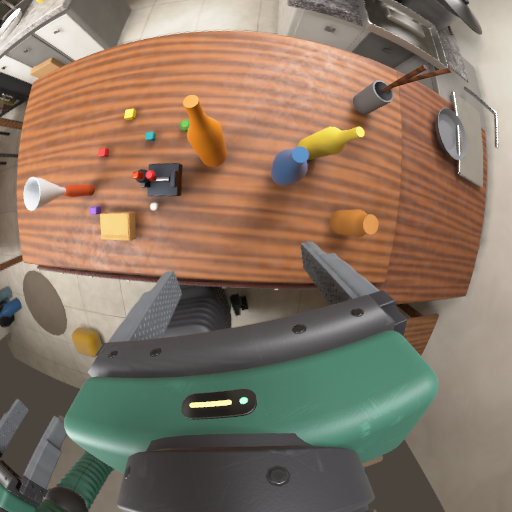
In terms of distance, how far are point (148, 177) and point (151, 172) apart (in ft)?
0.046

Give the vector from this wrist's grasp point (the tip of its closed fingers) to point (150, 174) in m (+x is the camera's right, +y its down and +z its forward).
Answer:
(-0.238, -0.207, 0.271)

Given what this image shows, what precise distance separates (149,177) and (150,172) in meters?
0.012

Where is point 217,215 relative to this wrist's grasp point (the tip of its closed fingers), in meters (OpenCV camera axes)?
(-0.117, -0.150, 0.543)

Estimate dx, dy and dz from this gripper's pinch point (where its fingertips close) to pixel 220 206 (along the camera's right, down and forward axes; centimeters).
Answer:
(-10.6, -18.0, 53.6)

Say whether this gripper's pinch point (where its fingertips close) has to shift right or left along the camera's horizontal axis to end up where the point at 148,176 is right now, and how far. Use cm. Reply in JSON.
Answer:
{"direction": "left", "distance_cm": 24.4}

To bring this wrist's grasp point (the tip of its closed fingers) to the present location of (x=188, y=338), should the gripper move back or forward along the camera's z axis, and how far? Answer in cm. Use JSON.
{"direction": "back", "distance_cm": 11.3}

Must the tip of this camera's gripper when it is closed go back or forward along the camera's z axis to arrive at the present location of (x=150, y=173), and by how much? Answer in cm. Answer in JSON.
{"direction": "forward", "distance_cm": 27.0}

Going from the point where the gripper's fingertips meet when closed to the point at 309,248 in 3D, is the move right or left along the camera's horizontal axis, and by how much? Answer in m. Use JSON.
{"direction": "right", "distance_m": 0.056}

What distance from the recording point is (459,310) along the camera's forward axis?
3.510 feet

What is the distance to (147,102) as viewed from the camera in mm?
588

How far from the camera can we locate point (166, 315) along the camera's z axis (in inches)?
5.71

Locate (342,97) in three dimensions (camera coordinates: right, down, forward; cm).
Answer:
(33.0, -60.4, 63.1)

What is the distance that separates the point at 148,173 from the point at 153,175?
14mm

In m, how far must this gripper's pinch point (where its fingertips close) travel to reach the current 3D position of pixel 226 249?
0.586

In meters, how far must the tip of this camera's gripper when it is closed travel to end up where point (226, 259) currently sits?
0.595

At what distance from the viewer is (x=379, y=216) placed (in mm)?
770

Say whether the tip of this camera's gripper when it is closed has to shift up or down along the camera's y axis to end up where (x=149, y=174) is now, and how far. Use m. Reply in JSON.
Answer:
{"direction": "up", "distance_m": 0.207}

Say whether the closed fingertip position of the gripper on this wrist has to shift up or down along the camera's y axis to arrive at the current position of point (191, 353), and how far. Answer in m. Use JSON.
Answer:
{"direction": "down", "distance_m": 0.020}

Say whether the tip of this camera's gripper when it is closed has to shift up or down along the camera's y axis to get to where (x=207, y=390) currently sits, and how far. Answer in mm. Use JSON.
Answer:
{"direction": "down", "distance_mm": 23}
